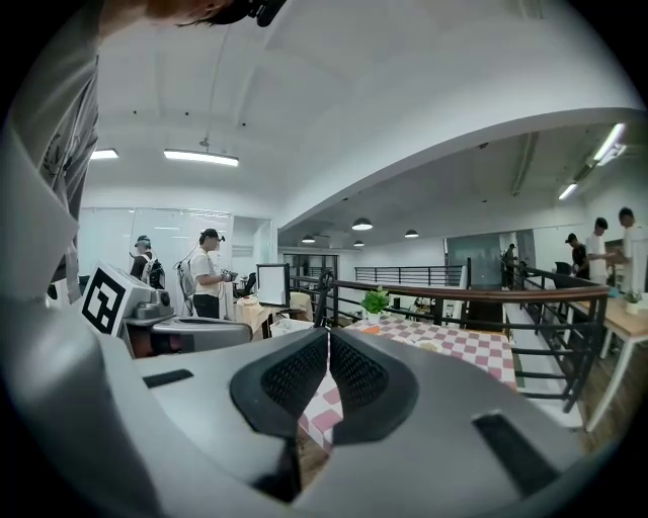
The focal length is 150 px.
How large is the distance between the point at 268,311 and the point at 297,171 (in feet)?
9.35

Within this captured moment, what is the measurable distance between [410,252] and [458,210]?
8.755ft

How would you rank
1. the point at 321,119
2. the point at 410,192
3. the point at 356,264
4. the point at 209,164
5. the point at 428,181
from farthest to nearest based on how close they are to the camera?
the point at 356,264, the point at 410,192, the point at 428,181, the point at 209,164, the point at 321,119

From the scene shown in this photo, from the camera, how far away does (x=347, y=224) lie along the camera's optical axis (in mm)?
7038

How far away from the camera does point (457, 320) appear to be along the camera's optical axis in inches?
35.93

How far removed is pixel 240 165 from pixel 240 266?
258.6 centimetres

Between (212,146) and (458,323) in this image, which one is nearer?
(458,323)

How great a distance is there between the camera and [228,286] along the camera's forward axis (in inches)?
115.37

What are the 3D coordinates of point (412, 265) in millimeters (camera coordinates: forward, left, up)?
(6377, -3829, -457)

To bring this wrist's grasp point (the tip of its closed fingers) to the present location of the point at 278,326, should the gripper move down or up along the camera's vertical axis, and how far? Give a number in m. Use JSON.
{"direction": "down", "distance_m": 0.652}

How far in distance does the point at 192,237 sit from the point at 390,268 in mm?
7461

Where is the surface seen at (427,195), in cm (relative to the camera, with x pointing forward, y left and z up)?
(424.0, -322.9, 193.4)

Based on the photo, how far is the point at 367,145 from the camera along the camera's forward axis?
1508 millimetres

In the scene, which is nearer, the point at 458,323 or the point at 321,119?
the point at 458,323

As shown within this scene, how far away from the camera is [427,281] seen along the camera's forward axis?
5954 mm

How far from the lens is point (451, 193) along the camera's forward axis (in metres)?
3.87

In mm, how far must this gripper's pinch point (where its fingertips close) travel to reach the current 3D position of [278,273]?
1497

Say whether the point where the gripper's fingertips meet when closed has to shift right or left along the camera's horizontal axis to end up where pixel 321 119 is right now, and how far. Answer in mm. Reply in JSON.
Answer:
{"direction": "left", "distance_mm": 108}

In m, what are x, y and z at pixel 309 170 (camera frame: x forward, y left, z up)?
(2.588, 0.341, 1.568)

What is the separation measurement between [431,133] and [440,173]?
10.235 ft

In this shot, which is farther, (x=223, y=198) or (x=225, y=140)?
(x=223, y=198)

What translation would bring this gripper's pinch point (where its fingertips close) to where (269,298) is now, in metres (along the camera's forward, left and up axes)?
(1.420, 0.607, -0.409)

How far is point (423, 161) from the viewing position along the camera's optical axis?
1.14 meters

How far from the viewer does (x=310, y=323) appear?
4.533 feet

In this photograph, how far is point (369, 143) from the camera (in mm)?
1484

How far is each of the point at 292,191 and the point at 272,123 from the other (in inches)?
56.28

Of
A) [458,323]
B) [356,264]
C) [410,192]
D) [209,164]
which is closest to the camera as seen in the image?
[458,323]
